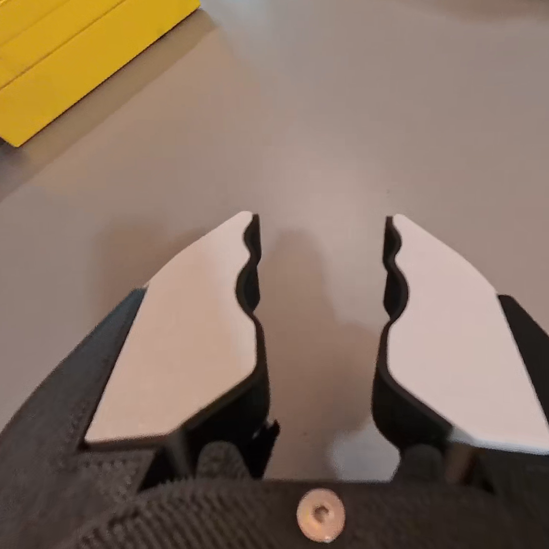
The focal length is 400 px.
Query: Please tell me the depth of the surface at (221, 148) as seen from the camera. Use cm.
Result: It's about 30.3 cm away.
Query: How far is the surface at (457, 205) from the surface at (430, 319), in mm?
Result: Approximately 135 mm.
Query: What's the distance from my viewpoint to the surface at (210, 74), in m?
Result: Approximately 0.373 m.
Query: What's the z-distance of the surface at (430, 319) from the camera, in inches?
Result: It's roughly 3.3 in from the lens.
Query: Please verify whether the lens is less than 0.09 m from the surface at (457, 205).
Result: no
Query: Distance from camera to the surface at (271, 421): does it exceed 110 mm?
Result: yes
